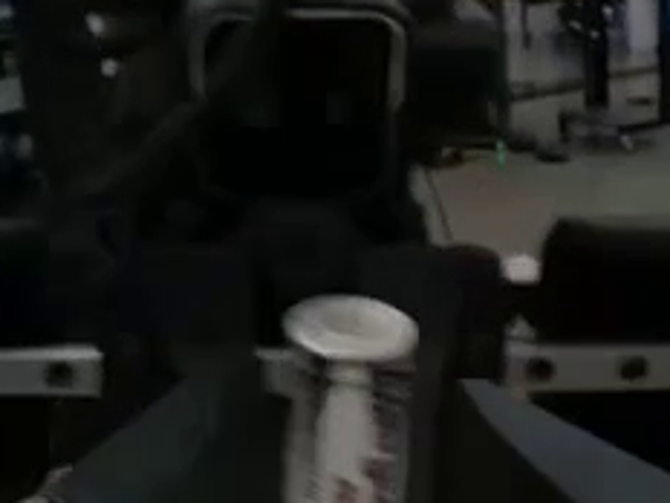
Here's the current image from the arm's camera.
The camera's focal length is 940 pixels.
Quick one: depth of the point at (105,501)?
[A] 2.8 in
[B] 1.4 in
A
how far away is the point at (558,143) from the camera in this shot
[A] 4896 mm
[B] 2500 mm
A
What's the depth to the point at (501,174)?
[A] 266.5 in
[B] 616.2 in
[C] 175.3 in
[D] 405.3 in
C
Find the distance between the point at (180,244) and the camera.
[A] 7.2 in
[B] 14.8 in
A
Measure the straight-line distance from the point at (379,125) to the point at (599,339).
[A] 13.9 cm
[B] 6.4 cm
B
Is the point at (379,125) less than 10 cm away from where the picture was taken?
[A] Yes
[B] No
B
